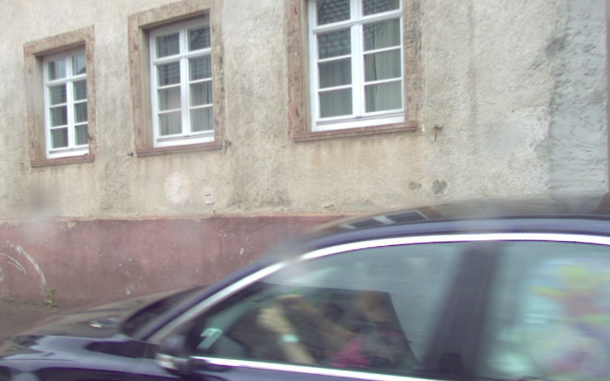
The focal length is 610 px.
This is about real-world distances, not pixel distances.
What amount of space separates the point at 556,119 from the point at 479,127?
23.0 inches

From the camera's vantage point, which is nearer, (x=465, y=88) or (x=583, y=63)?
(x=583, y=63)

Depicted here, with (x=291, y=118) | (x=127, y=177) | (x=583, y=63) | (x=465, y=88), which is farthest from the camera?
(x=127, y=177)

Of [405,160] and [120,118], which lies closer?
[405,160]

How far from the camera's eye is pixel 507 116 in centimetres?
570

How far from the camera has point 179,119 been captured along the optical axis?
7.85 metres

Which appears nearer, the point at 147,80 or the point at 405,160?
the point at 405,160

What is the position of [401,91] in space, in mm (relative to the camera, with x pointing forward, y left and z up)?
(6657, -958, 993)

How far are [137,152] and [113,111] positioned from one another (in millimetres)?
636

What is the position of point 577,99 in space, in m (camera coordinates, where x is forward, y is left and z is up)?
(5.51, -2.17, 0.72)

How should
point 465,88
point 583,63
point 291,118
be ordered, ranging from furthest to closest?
point 291,118, point 465,88, point 583,63

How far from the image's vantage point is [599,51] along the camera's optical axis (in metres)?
5.43

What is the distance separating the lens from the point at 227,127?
6.77 metres

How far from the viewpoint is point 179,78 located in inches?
311

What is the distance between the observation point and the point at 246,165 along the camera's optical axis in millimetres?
6704

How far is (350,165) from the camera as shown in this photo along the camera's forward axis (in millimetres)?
6228

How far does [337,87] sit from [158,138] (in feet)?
7.74

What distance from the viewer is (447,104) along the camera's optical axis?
19.3 feet

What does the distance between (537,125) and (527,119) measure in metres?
0.09

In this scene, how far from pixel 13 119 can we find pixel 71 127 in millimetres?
992

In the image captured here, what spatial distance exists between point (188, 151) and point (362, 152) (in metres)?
2.09

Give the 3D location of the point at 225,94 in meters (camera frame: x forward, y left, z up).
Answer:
(6.83, 0.90, 1.05)

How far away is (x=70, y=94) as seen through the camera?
802 centimetres
